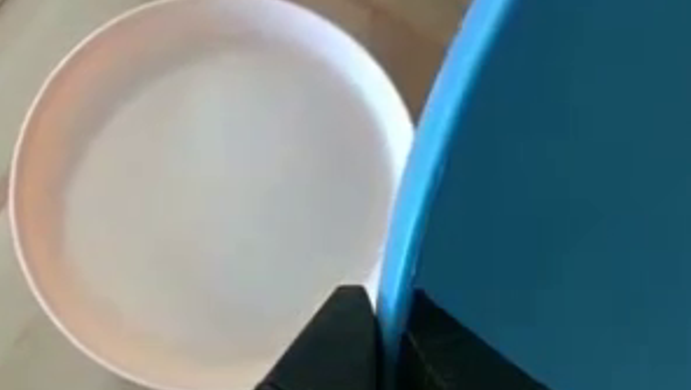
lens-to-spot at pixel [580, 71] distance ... 112 millimeters
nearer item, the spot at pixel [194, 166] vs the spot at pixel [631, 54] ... The spot at pixel [631, 54]
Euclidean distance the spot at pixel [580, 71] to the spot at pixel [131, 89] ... 289 millimeters
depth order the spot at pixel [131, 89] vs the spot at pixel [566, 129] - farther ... The spot at pixel [131, 89]
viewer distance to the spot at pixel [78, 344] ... 319 millimeters
